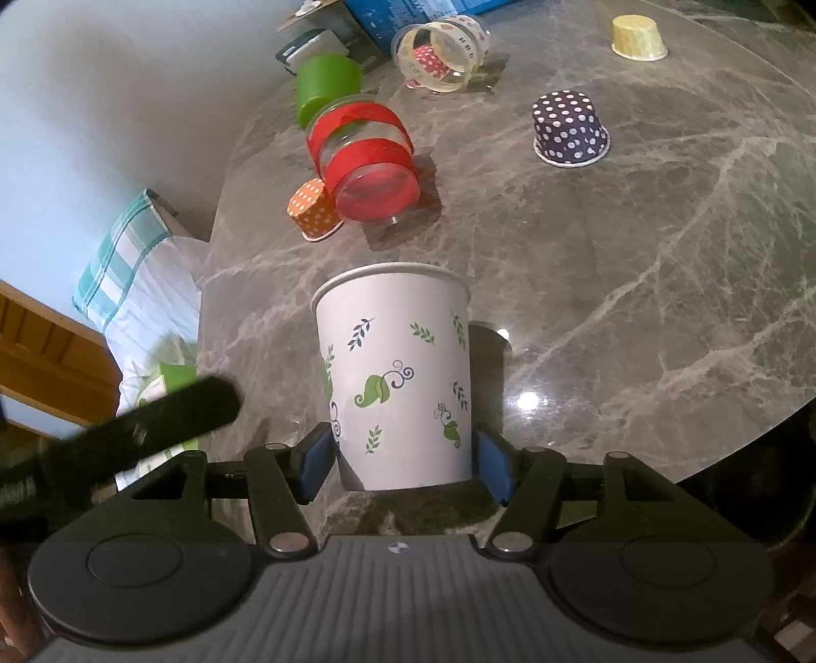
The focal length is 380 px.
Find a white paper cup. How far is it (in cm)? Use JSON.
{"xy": [395, 377], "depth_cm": 11.8}
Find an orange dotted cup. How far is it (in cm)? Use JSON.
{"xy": [311, 209], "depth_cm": 25.8}
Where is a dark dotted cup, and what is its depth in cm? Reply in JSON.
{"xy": [569, 130], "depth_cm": 17.1}
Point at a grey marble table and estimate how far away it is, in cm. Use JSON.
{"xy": [637, 254], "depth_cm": 15.4}
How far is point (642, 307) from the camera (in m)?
0.14
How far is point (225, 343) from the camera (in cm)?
29.5
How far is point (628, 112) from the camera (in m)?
0.18
